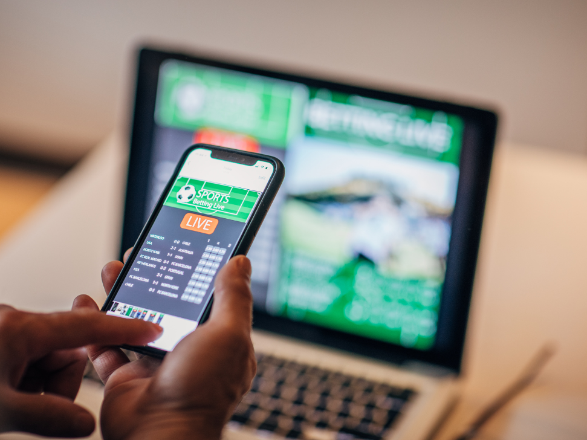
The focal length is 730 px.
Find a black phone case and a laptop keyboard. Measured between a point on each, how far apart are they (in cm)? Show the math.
Black phone case: at (237, 249), depth: about 44.9 cm
Laptop keyboard: at (318, 402), depth: about 57.9 cm
Difference across the image: about 14.2 cm
Depth difference = 57.9 - 44.9 = 13.0 cm
Straight-line distance = sqrt(difference across the image^2 + depth difference^2) = sqrt(14.2^2 + 13.0^2) = 19.3 cm
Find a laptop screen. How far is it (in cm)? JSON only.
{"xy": [326, 194], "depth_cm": 64.3}
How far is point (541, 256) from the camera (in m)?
0.687
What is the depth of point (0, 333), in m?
0.401
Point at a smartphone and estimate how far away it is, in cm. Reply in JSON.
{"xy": [194, 238], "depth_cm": 45.8}
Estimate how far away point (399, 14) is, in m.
0.863
